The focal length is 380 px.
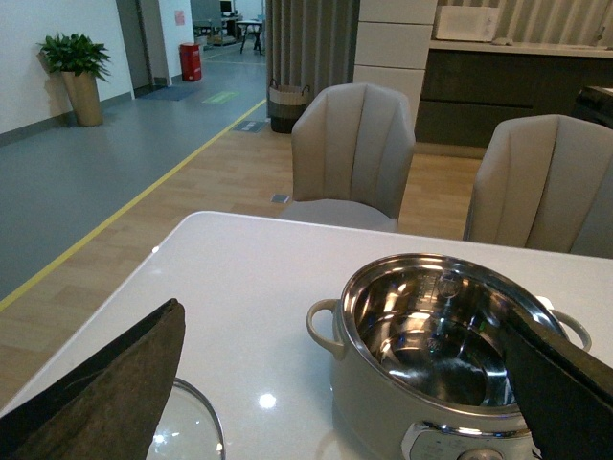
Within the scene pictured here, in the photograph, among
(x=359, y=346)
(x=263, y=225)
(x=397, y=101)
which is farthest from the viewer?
(x=397, y=101)

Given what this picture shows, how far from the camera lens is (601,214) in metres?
1.128

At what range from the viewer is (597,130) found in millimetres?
1101

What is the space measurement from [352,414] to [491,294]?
0.228 meters

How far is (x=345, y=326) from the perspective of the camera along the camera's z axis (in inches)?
15.84

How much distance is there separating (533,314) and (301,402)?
297mm

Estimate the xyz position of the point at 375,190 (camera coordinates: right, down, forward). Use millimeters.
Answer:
(290, -191, 1583)

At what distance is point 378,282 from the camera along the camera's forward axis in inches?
19.03

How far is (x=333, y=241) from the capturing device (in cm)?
82.3

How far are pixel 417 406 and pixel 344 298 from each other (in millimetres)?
145

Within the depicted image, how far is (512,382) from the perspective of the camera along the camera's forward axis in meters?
0.094

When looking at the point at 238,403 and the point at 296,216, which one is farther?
the point at 296,216

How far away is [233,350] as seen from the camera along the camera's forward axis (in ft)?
1.833

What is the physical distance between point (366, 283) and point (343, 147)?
1.177 m

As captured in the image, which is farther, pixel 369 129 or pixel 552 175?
pixel 369 129

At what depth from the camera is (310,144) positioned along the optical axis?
1532mm

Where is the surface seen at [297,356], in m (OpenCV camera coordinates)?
(-0.012, 0.173, 0.550)

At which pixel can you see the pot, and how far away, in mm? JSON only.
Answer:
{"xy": [384, 412], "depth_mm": 349}
